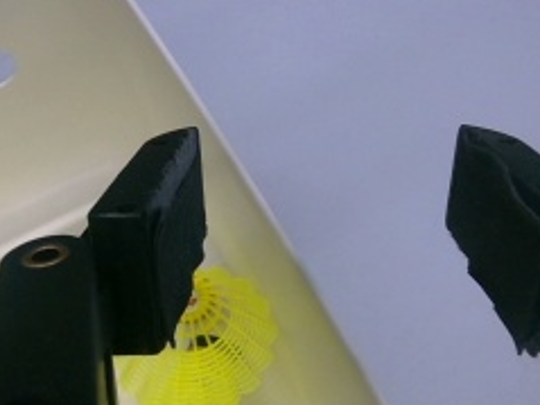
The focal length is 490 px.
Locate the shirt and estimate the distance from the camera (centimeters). I can't tell, because I don't see any shirt.
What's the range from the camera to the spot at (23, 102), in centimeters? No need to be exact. 23 centimeters
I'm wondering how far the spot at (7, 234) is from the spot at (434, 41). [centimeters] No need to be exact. 31 centimeters
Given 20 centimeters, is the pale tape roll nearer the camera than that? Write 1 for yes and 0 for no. I don't see the pale tape roll anywhere in the frame.
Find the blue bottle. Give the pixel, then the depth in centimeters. I can't answer that: there isn't a blue bottle in the photo.
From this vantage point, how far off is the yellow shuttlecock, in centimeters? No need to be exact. 25 centimeters
